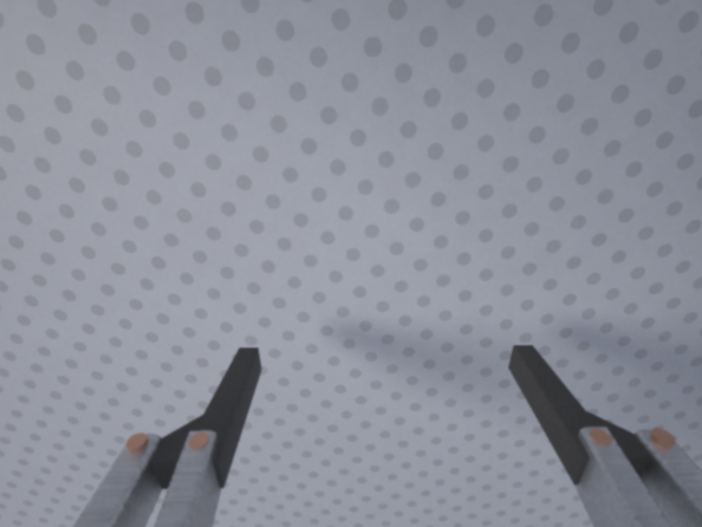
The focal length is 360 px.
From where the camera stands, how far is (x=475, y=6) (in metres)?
0.103

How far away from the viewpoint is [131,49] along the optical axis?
0.109m

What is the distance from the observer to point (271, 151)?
0.399 feet

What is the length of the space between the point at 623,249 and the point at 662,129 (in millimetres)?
43

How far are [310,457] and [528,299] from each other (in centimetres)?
13.4

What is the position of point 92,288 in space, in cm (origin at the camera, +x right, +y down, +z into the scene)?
(-10.3, 1.0, 14.6)

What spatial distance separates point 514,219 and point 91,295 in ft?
0.551

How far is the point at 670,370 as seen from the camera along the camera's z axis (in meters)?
0.161

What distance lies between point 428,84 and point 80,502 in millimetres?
278

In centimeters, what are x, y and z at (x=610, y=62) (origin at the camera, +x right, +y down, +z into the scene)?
(7.9, -6.1, 10.9)

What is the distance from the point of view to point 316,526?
0.705 feet

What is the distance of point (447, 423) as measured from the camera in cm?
17.6

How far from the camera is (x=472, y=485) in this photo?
0.197 metres

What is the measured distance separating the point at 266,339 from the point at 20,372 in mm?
115

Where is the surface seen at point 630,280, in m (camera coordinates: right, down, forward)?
(0.110, 0.007, 0.141)

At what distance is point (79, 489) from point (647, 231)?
11.88 inches

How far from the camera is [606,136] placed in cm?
11.8

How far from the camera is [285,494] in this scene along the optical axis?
0.202 metres
